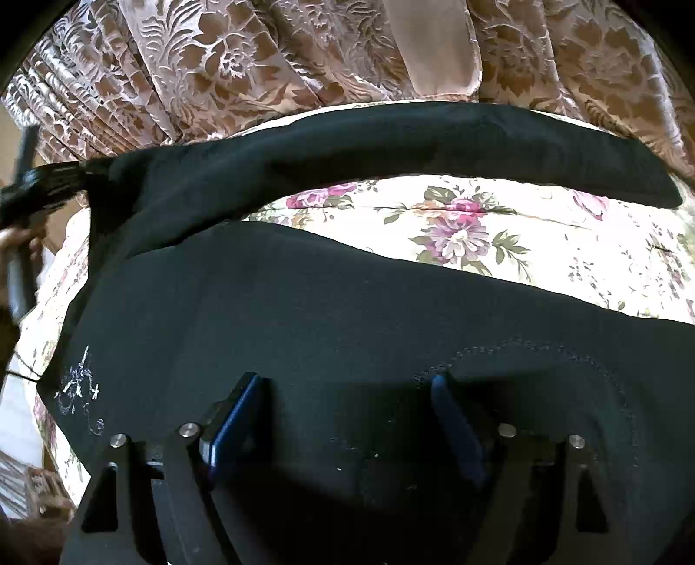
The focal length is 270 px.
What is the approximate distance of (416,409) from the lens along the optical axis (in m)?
0.094

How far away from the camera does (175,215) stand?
7.23 inches

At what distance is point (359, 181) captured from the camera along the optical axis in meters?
0.200

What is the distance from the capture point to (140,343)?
0.419 ft

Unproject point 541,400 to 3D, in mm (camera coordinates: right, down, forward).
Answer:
(80, 40, 82)

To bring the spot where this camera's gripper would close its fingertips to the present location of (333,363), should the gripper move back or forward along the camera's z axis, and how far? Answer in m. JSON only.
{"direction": "back", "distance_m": 0.022}

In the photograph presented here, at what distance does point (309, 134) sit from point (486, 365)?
0.193 metres

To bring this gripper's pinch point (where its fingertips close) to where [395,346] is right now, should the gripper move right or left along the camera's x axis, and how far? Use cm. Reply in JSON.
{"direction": "right", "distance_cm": 1.9}

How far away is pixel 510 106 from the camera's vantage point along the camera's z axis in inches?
8.04

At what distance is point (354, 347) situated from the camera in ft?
0.360

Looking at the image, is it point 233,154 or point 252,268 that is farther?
point 233,154

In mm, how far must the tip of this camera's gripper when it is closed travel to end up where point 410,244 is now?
85

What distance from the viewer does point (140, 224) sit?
0.184 metres

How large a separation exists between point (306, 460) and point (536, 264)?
0.162 metres

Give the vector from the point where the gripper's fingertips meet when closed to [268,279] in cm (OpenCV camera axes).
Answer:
(-4.2, -4.9, 0.9)

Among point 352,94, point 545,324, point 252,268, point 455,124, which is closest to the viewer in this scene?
point 545,324

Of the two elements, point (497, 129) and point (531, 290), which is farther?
point (497, 129)

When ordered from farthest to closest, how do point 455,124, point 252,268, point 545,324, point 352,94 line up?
point 352,94
point 455,124
point 252,268
point 545,324

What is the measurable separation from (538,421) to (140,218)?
0.314 meters

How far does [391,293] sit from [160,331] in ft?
0.436

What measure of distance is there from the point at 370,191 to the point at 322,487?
190 millimetres

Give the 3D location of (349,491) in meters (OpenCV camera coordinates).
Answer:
(0.001, 0.069, 0.081)

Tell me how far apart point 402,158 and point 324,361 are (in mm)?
165

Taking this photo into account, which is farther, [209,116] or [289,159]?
[209,116]

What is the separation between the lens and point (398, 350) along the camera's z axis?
10.6 centimetres

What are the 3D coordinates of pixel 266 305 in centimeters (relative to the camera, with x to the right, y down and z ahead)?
(-3.9, 0.1, 12.9)

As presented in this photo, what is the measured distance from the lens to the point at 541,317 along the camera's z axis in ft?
0.325
